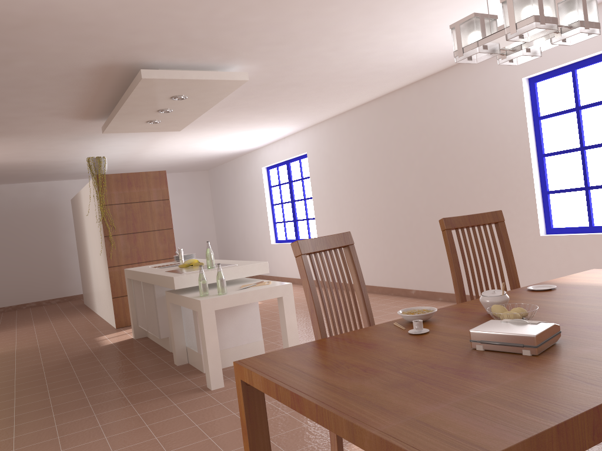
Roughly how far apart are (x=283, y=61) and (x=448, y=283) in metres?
3.03

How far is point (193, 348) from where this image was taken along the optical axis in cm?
435

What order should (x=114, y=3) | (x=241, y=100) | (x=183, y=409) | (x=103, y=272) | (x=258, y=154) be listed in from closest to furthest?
1. (x=114, y=3)
2. (x=183, y=409)
3. (x=241, y=100)
4. (x=103, y=272)
5. (x=258, y=154)

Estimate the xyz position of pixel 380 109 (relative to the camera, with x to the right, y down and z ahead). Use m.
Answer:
(0.99, -1.45, 6.50)

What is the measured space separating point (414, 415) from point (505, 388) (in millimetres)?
223

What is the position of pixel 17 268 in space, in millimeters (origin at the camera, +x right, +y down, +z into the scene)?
(-5622, 846, 10354)

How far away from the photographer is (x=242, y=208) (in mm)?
10739

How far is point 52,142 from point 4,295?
4971 millimetres

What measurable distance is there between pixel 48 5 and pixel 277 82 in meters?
2.55

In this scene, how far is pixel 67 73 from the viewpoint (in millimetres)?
4117

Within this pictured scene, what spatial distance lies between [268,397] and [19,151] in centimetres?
562

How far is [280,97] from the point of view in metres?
5.83

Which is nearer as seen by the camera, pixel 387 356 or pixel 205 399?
pixel 387 356

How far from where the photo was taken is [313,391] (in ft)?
3.97

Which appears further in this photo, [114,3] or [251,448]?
[114,3]

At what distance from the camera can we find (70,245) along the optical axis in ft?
35.5

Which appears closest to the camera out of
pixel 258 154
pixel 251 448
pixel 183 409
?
pixel 251 448

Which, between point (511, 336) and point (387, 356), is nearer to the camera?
point (511, 336)

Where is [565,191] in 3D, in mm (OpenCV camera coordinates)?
(2306, -295, 4549)

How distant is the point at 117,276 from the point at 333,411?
6184 millimetres

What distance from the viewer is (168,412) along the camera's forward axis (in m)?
3.35

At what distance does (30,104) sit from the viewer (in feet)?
16.0

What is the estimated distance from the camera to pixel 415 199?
20.1 ft
